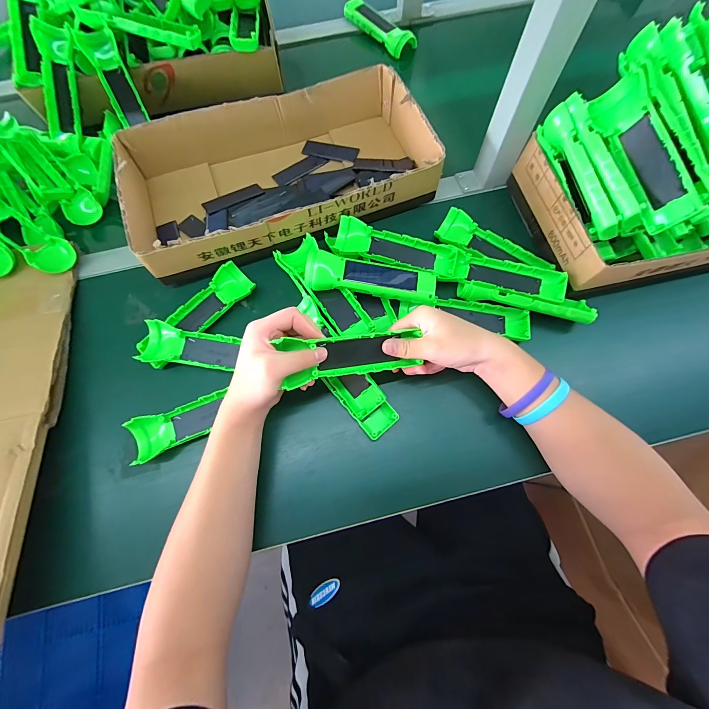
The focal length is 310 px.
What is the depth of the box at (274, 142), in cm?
44.0
